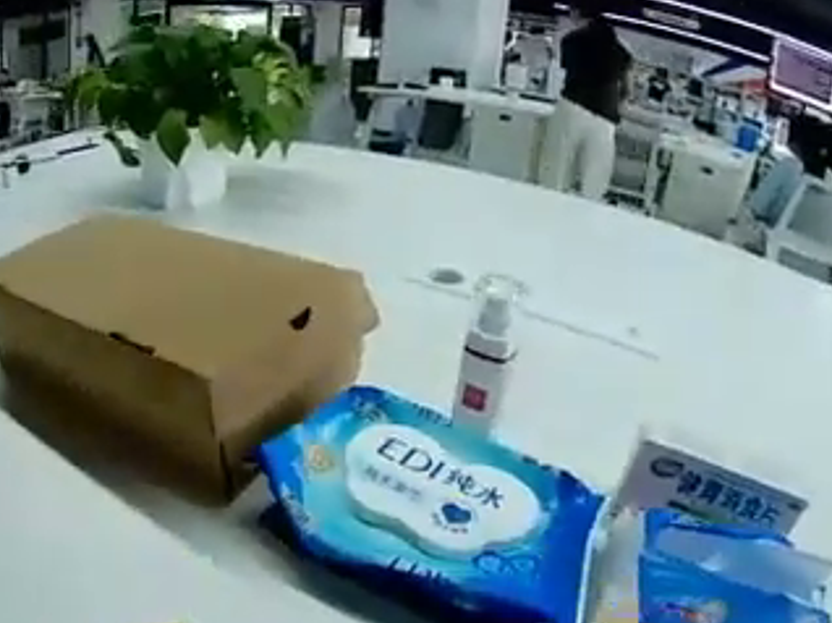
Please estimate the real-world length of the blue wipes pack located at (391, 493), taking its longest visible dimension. Approximately 6.8 in
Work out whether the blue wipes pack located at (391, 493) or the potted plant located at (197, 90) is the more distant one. The potted plant
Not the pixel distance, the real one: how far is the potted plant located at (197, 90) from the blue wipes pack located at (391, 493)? Approximately 25.4 in
